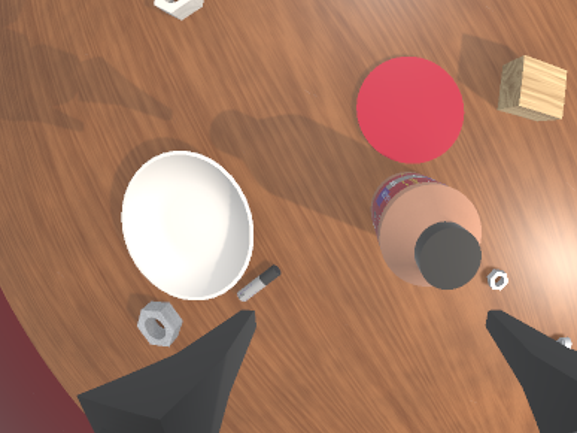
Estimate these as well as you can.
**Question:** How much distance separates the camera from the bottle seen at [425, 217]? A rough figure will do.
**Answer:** Estimated at 0.16 metres.

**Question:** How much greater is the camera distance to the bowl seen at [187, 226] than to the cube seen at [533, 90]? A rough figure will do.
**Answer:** Roughly 0.11 metres farther from the camera.

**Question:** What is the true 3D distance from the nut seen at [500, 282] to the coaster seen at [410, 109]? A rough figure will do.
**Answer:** Approximately 0.17 metres.

